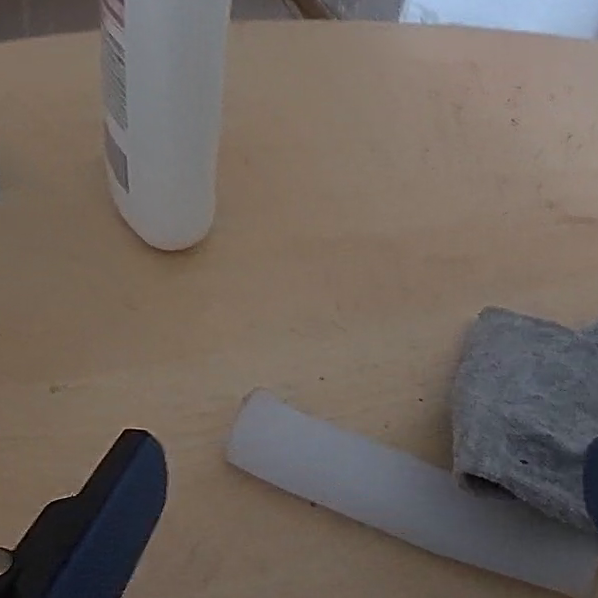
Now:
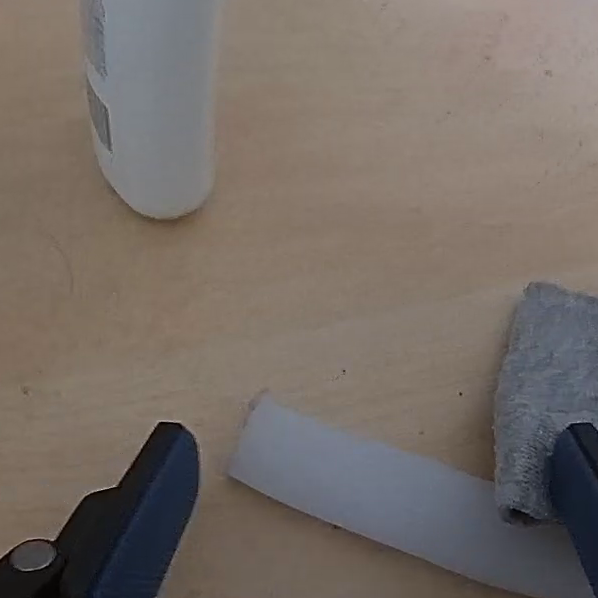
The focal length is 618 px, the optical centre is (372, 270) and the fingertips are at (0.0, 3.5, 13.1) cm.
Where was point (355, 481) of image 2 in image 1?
[331, 464]
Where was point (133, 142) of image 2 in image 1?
[148, 187]
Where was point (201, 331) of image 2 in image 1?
[204, 341]
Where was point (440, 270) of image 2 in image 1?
[412, 291]
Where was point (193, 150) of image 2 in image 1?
[199, 192]
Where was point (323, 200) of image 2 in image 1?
[311, 232]
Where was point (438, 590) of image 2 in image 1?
[402, 560]
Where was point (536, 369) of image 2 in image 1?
[487, 371]
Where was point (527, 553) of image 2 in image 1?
[478, 530]
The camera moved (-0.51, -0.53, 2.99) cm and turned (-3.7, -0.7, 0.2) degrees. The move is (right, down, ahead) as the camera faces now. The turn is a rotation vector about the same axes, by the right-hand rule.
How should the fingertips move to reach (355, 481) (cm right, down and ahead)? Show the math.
Match in image 1: (331, 464)
Lens distortion: small
With the camera's turn undone = (331, 464) rotated by (3.7, 0.7, -0.2) degrees = (340, 421)
Disparity in y = 421 − 481 = -60 px
Pixels from centre = 421 − 270 = 151 px
Depth = (focal length × move down − pixels from centre × move ahead) ÷ disparity = (618 × (-0.53) − 151 × 2.99) ÷ (-60) = (-327.54 − 451.49) ÷ (-60) = -779.03 ÷ (-60) = 13.0 cm
Right of the camera ≈ -0.4 cm
Down from the camera ≈ 4.6 cm
Offset = (right, down, depth) − fingertips = (-0.4, 4.6, 13.0) − (0.0, 3.5, 13.1) = (-0.4, 1.1, -0.1) cm
Between the fingers? maybe
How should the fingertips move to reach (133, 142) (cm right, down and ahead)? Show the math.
Match in image 1: (148, 187)
Lens distortion: noticeable, but triangulation still works here
With the camera's turn undone = (148, 187) rotated by (3.7, 0.7, -0.2) degrees = (154, 147)
Disparity in x = 154 − 133 = 21 px
Pixels from centre = 154 − 372 = -218 px
Depth = (focal length × move right − pixels from centre × move ahead) ÷ disparity = (618 × (-0.51) − (-218) × 2.99) ÷ 21 = (-315.18 − (-651.82)) ÷ 21 = 336.64 ÷ 21 = 16.0 cm
Right of the camera ≈ -6.6 cm
Down from the camera ≈ -3.6 cm
Offset = (right, down, depth) − fingertips = (-6.6, -3.6, 16.0) − (0.0, 3.5, 13.1) = (-6.6, -7.1, 2.9) cm
Between the fingers? no
